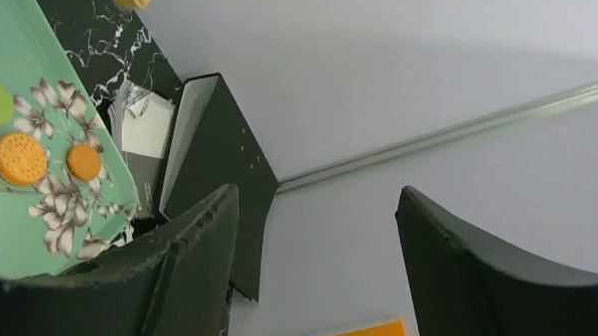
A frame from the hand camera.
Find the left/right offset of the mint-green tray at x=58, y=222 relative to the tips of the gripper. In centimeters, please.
25.3 cm to the left
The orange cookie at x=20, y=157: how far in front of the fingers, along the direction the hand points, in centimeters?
13.1 cm
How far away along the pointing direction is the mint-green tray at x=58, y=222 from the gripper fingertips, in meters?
0.102 m
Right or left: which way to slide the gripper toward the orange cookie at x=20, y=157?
left
